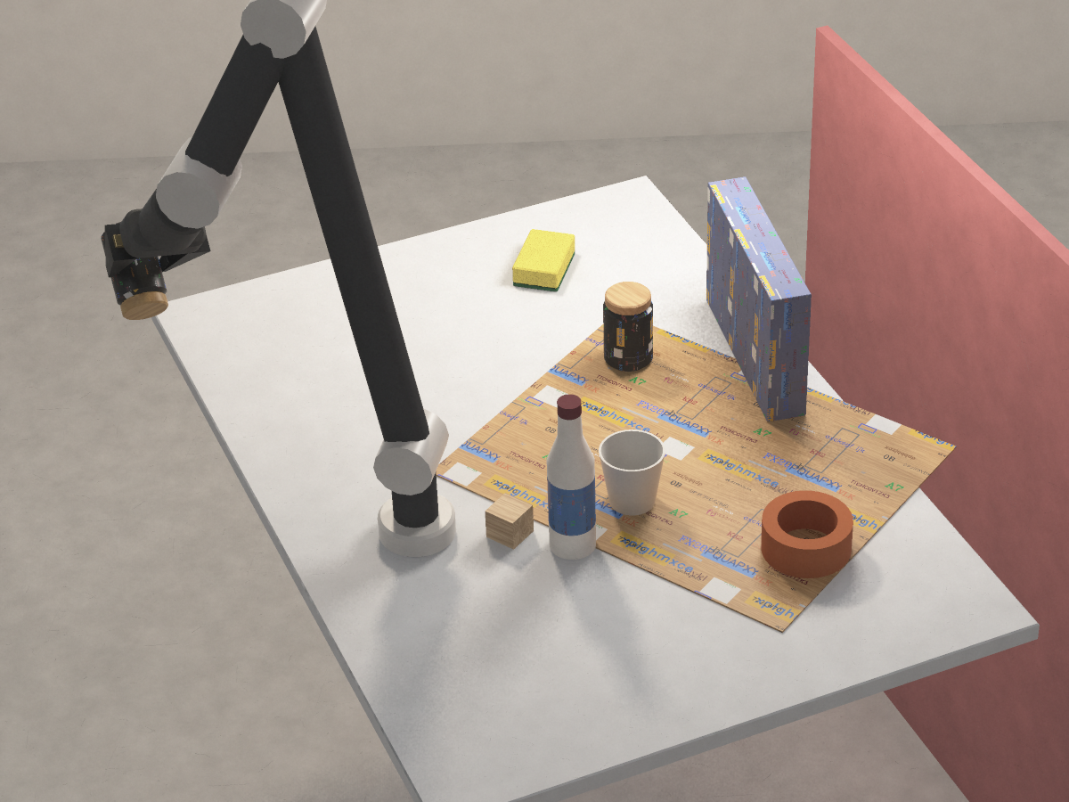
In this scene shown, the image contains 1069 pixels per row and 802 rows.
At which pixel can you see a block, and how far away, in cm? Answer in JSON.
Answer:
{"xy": [509, 520], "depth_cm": 328.3}

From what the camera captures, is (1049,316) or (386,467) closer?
(386,467)

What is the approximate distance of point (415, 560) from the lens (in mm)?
3294

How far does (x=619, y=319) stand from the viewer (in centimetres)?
353.3

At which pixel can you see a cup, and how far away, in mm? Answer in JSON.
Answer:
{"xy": [632, 470], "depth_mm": 3289}

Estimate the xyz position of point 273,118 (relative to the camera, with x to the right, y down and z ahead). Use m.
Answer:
(-0.586, -0.632, 5.790)

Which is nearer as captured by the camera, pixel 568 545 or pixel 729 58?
pixel 568 545

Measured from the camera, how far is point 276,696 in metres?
4.46

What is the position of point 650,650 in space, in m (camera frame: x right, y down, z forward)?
(0.142, 0.304, 3.152)

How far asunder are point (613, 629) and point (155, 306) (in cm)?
68.7

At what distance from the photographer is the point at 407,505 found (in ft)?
10.73

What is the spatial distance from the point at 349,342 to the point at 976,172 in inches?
36.16

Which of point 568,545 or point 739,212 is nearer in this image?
point 568,545

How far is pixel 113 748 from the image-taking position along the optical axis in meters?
4.37

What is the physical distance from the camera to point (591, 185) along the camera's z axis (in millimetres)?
5696

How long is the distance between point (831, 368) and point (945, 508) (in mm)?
370

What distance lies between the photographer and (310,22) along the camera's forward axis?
2869 mm

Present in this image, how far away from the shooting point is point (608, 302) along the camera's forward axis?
353.4cm

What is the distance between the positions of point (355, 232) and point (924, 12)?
2918 millimetres
